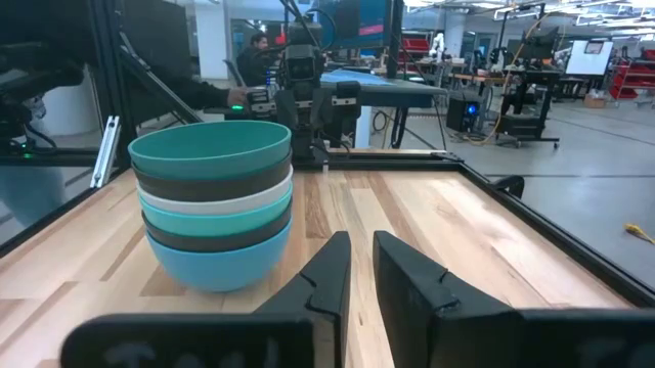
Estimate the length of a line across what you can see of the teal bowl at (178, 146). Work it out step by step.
Real size: about 13.2 cm
Opposite edges: (131, 156), (290, 145)
Apparent size = sqrt((290 - 131)^2 + (156 - 145)^2) = 159 px
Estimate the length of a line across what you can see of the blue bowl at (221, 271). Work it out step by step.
Real size: about 11.3 cm
Opposite edges: (161, 264), (281, 252)
Apparent size = sqrt((281 - 161)^2 + (264 - 252)^2) = 121 px
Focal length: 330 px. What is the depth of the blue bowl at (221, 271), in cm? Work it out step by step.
Depth = focal length * real size / apparent size = 330 * 11.3 / 121 = 30.8 cm
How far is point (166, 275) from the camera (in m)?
0.376
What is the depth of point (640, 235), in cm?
241.7
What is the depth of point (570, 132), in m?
5.336
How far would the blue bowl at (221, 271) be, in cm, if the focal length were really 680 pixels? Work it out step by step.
Depth = focal length * real size / apparent size = 680 * 11.3 / 121 = 63.5 cm
